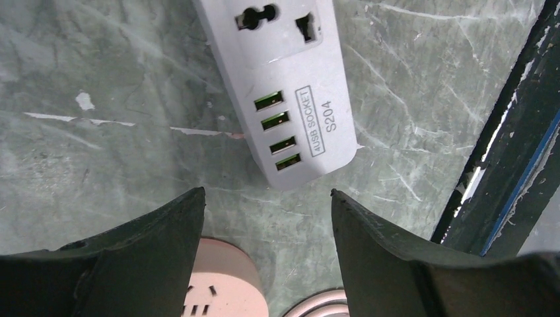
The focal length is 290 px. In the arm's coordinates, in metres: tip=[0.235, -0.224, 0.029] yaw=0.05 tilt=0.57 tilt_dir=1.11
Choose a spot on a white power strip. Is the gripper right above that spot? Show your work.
White power strip: pixel (275, 42)
Spot straight below the gripper: (258, 176)
Offset right in the image ≈ 0.000 m
Offset up in the image ≈ 0.073 m
Image right, in the arm's axes = (cos(yaw), sin(yaw)) = (cos(0.05), sin(0.05)) = (0.999, 0.050)
Image up, in the arm's axes = (-sin(yaw), cos(yaw)) = (-0.050, 0.999)
Move = offset right × image right + offset up × image up = 0.000 × (0.999, 0.050) + 0.073 × (-0.050, 0.999) = (-0.004, 0.073) m
New position = tip + move = (0.235, -0.224) + (-0.004, 0.073) = (0.231, -0.151) m
Length of the move = √((-0.004)² + 0.073²) = 0.073 m
Lined up (within 0.02 m)? 0.073 ≥ 0.02, so no
